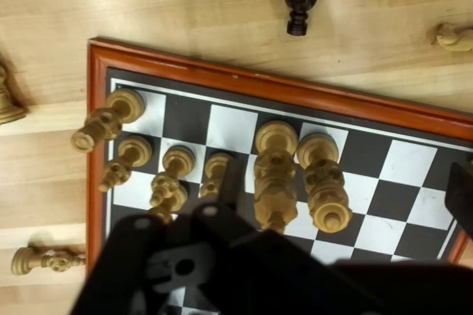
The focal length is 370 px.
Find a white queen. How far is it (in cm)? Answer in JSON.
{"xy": [329, 184], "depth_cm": 24.8}
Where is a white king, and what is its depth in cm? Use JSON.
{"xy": [275, 174], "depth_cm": 24.7}
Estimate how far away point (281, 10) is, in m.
0.299
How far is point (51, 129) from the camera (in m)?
0.345
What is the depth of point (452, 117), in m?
0.316
